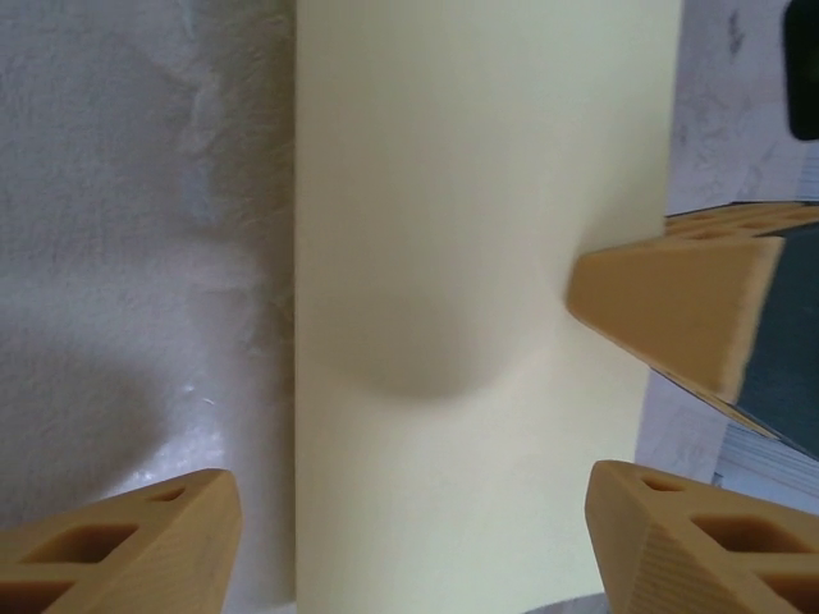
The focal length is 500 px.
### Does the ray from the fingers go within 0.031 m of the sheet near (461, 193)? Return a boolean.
false

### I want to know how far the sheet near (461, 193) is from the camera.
The sheet near (461, 193) sits about 0.107 m away.

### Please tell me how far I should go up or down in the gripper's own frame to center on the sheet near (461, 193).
Go 0.046 m up.

